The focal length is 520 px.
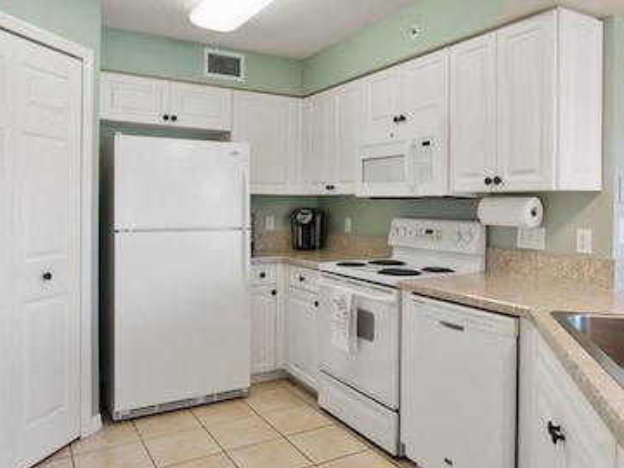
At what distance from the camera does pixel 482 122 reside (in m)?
2.58

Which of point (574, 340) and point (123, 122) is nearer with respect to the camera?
point (574, 340)

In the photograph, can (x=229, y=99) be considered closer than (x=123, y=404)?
No

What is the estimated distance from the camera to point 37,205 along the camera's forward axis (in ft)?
8.03

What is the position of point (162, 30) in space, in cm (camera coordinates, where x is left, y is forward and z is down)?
(99, 343, -135)

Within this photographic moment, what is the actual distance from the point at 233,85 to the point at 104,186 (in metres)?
1.20

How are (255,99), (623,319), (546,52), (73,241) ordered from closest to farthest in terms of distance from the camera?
(623,319)
(546,52)
(73,241)
(255,99)

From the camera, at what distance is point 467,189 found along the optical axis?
2.69 m

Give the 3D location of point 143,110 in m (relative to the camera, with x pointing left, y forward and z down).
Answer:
(1.14, 3.50, -0.84)

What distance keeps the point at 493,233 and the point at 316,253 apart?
4.73 ft

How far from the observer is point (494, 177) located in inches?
99.9

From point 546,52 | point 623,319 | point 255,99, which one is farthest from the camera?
point 255,99

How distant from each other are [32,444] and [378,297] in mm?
1807

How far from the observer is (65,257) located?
8.65ft

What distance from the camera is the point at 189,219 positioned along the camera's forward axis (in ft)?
10.3

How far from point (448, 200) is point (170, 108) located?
1.98m

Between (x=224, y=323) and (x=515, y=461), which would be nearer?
(x=515, y=461)

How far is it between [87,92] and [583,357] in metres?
2.61

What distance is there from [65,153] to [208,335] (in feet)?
4.44

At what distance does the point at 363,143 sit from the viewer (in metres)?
3.42

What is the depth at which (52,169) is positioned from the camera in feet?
8.31

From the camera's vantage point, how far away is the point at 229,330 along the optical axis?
3.32m

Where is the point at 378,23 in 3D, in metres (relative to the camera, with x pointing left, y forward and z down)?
(-0.43, 3.27, -1.34)
